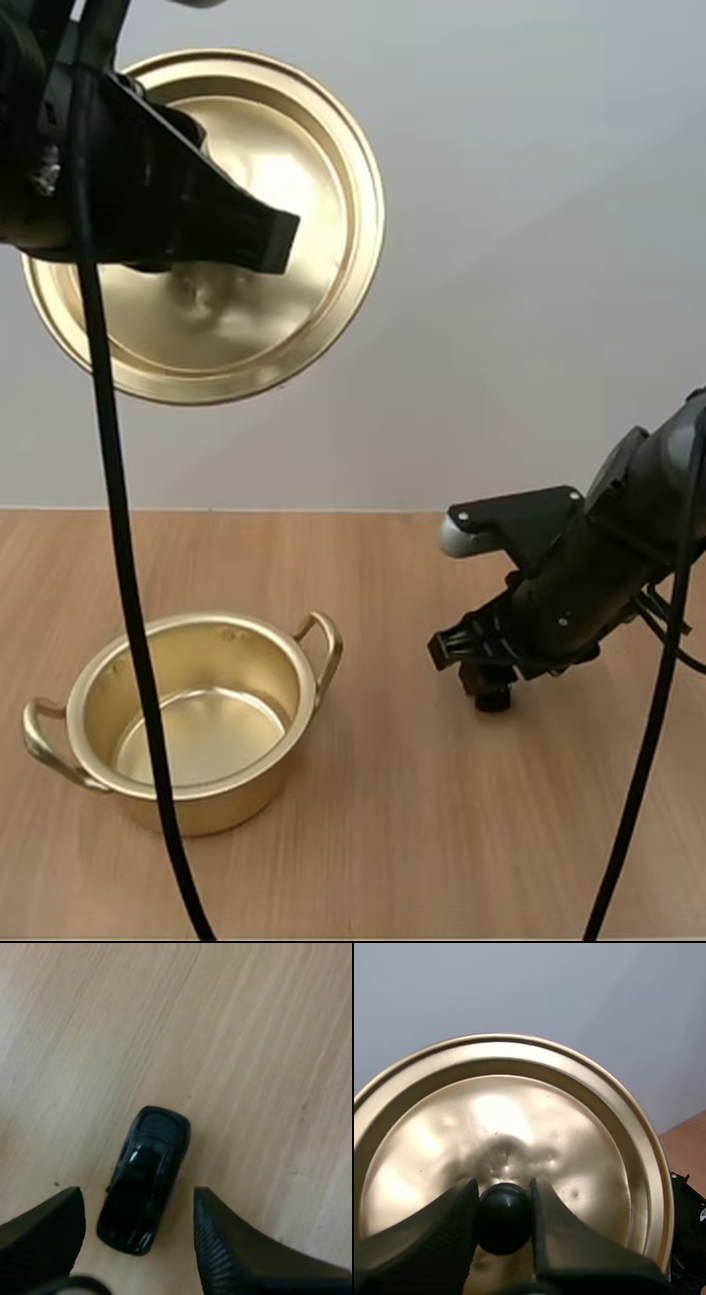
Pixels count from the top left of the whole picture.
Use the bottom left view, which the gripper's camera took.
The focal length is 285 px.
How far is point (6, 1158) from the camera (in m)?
0.15
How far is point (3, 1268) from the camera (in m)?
0.07
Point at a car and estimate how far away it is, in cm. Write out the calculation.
Pixel: (146, 1178)
Endpoints: (117, 1250), (168, 1110)
Apparent size = √((168 - 117)² + (1250 - 1110)²) = 149 px
Physical size ≈ 6.7 cm
Depth = focal length × physical size / apparent size = 285 × 6.7 / 149 = 12.8 cm
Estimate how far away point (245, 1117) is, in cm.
14.5
